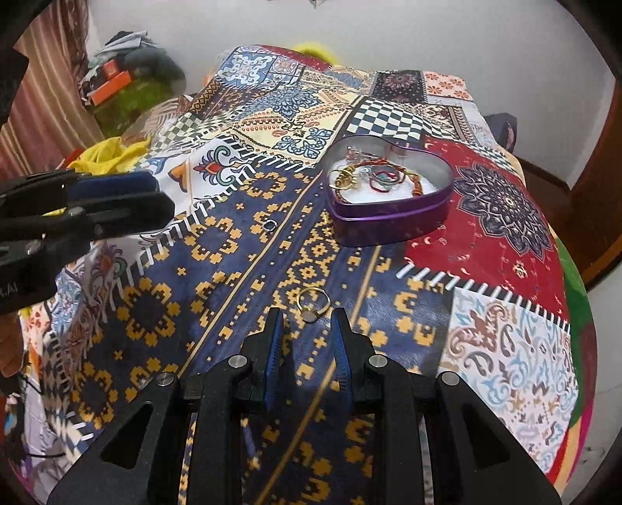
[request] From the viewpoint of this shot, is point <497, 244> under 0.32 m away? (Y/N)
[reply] Y
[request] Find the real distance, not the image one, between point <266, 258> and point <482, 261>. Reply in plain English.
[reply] About 0.145 m.
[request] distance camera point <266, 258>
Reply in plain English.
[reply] Looks like 0.158 m.
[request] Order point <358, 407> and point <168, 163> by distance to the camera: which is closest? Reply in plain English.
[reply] Point <358, 407> is the nearer one.
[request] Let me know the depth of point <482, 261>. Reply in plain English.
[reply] Roughly 0.126 m from the viewpoint.
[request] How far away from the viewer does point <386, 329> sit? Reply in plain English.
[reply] I'd estimate 0.117 m.
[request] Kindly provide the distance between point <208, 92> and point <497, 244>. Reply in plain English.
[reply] They're about 0.595 m apart.
